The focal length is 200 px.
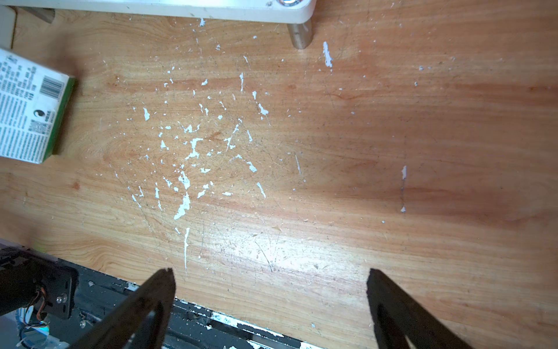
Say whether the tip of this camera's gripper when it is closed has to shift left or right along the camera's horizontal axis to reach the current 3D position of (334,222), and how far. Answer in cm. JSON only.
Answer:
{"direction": "right", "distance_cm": 6.5}

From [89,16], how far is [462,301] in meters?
0.61

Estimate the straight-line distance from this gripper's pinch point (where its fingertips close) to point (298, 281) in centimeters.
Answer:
14.0

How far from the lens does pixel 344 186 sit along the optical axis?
0.21m

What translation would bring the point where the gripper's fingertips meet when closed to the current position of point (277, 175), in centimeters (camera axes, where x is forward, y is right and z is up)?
(13.2, 0.5, 4.5)

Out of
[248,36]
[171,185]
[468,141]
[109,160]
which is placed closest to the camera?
[468,141]

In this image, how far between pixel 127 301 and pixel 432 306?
242 mm

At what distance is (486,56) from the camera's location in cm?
17.8

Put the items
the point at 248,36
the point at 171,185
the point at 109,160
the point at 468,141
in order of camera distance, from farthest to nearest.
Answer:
the point at 109,160 > the point at 171,185 > the point at 248,36 > the point at 468,141

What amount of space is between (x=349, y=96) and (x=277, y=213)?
14.3 centimetres

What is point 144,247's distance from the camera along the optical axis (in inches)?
10.89

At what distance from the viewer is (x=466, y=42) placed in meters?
0.18

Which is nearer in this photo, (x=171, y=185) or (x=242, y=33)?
(x=242, y=33)

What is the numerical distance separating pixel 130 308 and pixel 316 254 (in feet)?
0.58

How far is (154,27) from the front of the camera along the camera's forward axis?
11.28 inches

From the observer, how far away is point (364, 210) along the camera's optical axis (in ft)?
0.66

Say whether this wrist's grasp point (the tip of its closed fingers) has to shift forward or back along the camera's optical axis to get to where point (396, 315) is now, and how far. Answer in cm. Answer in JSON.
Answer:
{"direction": "back", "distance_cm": 2.0}

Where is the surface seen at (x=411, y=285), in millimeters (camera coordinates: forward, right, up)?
(187, 133, -103)

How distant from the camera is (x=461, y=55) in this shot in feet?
0.60

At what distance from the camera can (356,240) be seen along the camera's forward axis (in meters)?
0.20

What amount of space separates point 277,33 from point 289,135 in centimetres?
11.6

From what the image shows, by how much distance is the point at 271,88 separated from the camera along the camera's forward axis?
23.4 centimetres

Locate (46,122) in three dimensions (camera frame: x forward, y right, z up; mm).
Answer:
(302, -352, 69)

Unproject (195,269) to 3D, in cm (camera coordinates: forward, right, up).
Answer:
(25.3, -10.0, -12.0)

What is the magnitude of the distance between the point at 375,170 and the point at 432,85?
93mm

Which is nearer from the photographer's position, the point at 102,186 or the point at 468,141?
the point at 468,141

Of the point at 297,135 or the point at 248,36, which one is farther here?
the point at 248,36
